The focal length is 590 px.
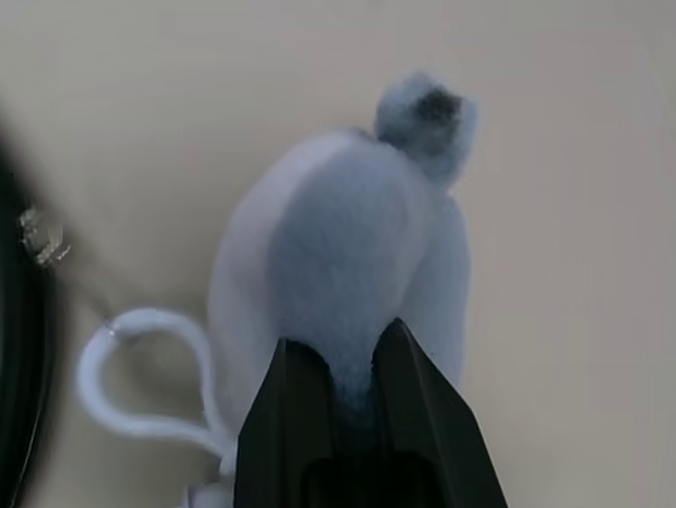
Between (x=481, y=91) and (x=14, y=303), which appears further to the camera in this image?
(x=481, y=91)

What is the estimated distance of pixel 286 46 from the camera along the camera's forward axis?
18.1 centimetres

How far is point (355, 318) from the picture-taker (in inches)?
4.57

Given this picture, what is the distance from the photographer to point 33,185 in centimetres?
15.1

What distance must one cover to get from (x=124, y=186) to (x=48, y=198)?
19 millimetres

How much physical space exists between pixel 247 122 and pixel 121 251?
0.05 meters

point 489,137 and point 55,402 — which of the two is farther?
point 489,137

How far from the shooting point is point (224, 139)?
0.566 ft

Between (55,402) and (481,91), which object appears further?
(481,91)

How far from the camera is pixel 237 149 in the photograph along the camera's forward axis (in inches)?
6.85

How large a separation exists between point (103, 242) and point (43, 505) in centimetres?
7.1

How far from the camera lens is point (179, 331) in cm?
16.2

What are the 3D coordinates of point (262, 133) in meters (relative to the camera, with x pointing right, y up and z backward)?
(-0.022, 0.036, -0.177)

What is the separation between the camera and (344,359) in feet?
0.37

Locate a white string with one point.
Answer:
[125, 365]

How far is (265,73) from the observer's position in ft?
0.58

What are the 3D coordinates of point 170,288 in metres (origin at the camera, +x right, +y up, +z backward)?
(-0.047, -0.010, -0.163)
